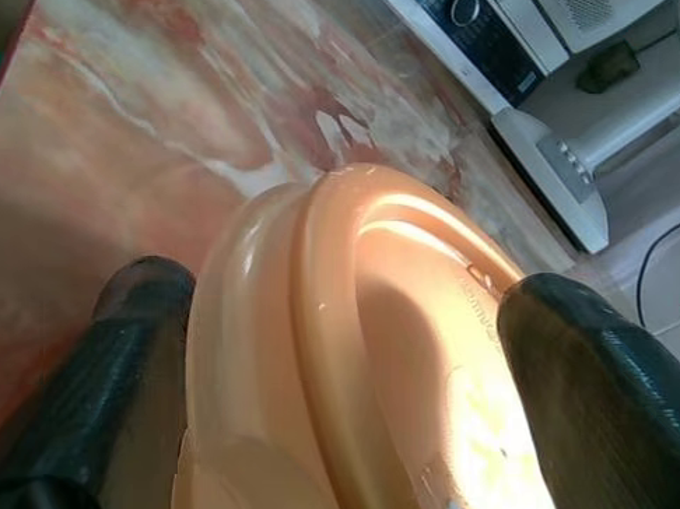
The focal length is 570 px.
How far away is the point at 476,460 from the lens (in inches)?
4.83

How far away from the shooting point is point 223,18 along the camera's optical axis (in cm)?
28.6

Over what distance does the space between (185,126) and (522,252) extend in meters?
0.35

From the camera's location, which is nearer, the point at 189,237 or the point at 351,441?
the point at 351,441

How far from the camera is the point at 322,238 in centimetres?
9.8

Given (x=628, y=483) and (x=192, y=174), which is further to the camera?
(x=192, y=174)

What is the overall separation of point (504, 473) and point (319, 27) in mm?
367

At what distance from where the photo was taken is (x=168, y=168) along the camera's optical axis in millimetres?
176

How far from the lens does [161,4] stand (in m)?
0.24

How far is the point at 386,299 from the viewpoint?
0.14 meters

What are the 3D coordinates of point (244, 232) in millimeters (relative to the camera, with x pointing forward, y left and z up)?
(112, 19, 4)

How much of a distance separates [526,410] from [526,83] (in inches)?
44.20

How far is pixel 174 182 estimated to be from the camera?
17.4cm

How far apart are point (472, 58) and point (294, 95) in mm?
773

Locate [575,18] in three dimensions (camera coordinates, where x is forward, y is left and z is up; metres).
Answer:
(1.012, -0.412, 0.412)

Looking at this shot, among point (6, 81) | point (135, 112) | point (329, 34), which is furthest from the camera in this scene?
point (329, 34)

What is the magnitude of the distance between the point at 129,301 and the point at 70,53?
0.426 ft

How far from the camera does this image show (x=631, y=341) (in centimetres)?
7.3

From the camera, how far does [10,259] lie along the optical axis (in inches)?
4.75

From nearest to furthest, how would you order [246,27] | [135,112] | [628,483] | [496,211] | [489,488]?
[628,483], [489,488], [135,112], [246,27], [496,211]

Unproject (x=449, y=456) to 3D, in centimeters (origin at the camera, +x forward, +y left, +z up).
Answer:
(12.0, -2.4, -4.3)

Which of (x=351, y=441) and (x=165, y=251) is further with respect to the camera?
(x=165, y=251)
